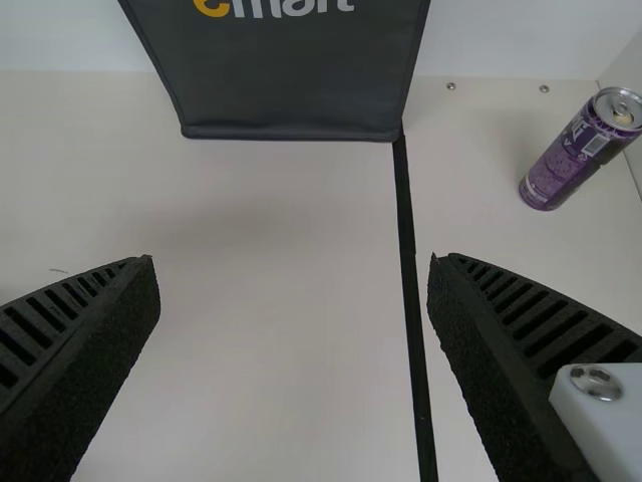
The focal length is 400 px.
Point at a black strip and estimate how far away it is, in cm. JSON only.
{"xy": [426, 454], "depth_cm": 38.2}
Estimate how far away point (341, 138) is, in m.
0.527
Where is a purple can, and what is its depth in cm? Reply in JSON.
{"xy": [607, 125], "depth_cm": 36.8}
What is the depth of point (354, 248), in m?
0.471
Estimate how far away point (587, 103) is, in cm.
38.5
